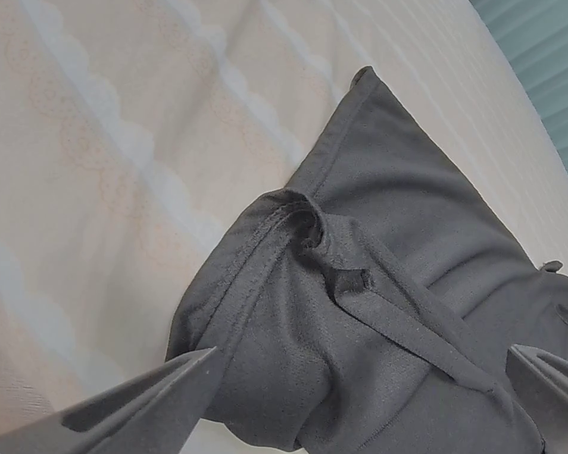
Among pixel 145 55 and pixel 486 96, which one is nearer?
pixel 145 55

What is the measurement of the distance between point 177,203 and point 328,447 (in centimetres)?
13.9

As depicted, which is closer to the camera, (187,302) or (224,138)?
(187,302)

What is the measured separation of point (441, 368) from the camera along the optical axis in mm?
190

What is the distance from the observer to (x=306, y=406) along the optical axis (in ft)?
0.46

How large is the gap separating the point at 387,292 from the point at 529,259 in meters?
0.33

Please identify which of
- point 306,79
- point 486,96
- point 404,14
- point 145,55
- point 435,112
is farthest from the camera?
point 486,96

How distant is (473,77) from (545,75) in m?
1.13

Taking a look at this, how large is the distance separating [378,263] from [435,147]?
0.17 meters

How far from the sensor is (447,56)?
425 millimetres

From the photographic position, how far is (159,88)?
152 millimetres

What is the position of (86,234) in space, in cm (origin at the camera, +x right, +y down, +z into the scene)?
(-8.1, 0.4, 12.2)

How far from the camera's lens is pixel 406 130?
0.853ft

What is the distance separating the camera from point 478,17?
2.820 ft

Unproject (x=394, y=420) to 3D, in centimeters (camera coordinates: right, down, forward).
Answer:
(6.0, 11.7, 16.0)

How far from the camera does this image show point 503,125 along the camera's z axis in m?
0.51

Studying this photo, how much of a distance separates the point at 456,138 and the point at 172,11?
1.099 feet

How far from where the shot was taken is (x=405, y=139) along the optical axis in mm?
255

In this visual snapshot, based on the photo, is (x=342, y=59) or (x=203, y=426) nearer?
(x=203, y=426)

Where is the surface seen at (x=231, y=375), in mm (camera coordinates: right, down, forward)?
(-24, 63, 129)

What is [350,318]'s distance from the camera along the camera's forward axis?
0.17 meters

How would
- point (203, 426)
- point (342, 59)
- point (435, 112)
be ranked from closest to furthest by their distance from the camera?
point (203, 426)
point (342, 59)
point (435, 112)

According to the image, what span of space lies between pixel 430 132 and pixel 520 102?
2.593 ft
